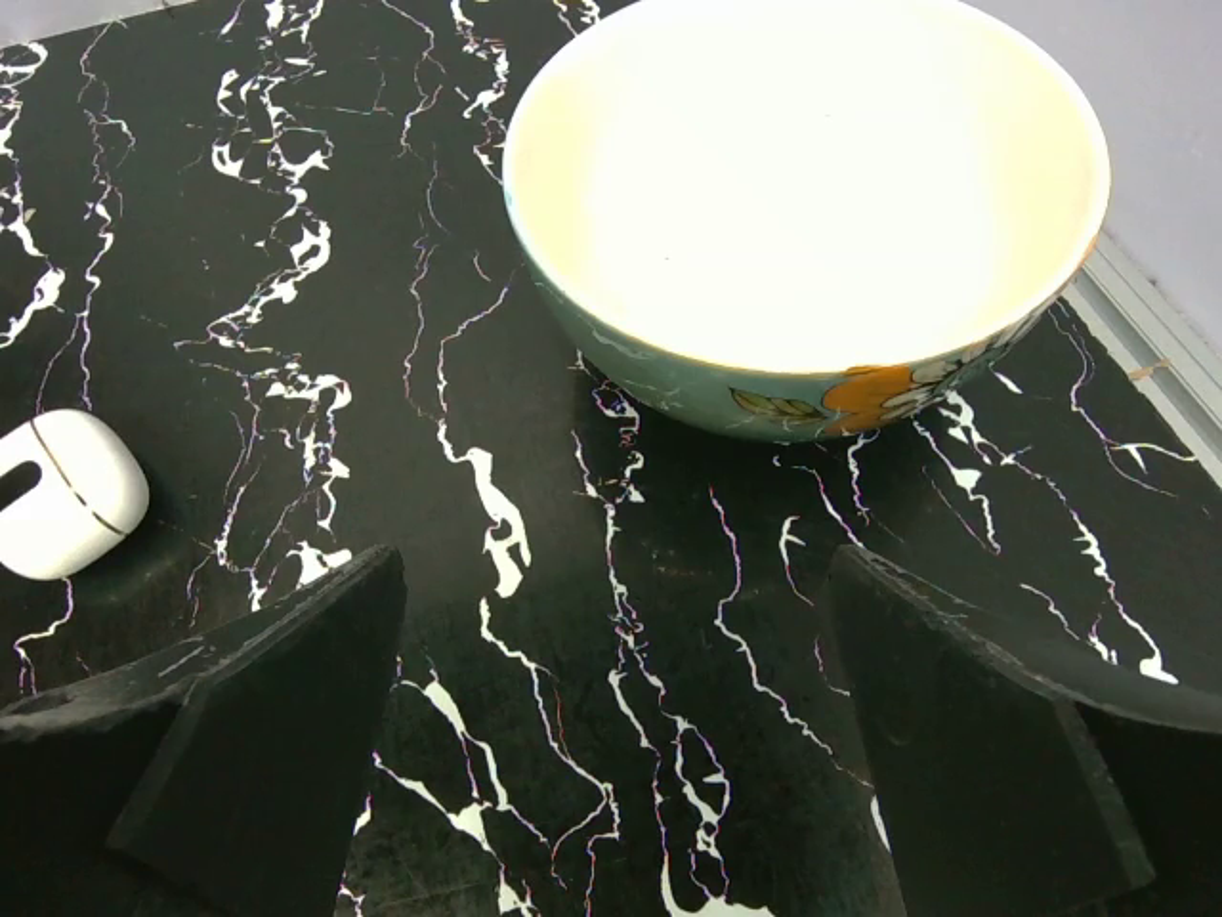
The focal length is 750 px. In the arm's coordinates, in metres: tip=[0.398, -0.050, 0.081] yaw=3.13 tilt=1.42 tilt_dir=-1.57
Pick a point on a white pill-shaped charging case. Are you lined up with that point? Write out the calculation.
White pill-shaped charging case: at (73, 488)
Where the gripper would land if lowered vertically: (634, 664)
Error right in the picture ~ -0.166 m
Error up in the picture ~ 0.050 m
Picture right, in the arm's axes = (cos(yaw), sin(yaw)) = (cos(3.13), sin(3.13)) = (-1.000, 0.012)
Picture up, in the arm's axes = (-sin(yaw), cos(yaw)) = (-0.012, -1.000)
Move = error right * picture right + error up * picture up = -0.166 * (-1.000, 0.012) + 0.050 * (-0.012, -1.000) = (0.165, -0.052) m
Goal = tip + move = (0.398, -0.050) + (0.165, -0.052) = (0.563, -0.102) m
Length of the move = sqrt(0.165**2 + (-0.052)**2) = 0.173 m
Lined up (within 0.02 m)? 0.173 >= 0.02, so no
